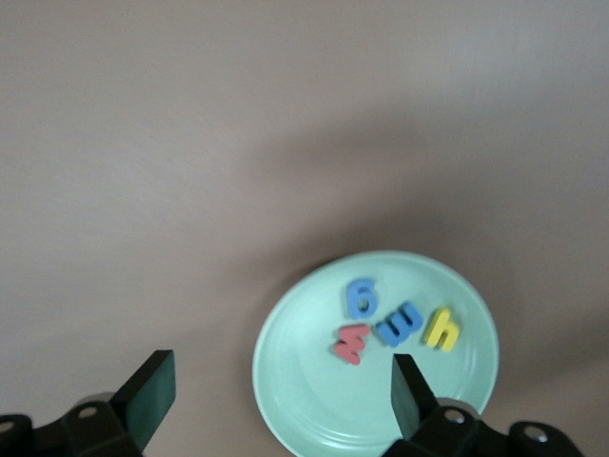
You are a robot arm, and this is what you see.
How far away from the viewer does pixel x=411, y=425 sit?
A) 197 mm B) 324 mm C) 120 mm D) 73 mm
C

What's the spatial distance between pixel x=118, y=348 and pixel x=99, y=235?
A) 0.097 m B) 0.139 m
A

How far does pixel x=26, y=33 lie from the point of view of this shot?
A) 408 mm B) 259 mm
B

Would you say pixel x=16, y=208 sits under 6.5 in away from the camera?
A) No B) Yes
A

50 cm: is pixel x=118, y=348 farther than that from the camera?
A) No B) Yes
A

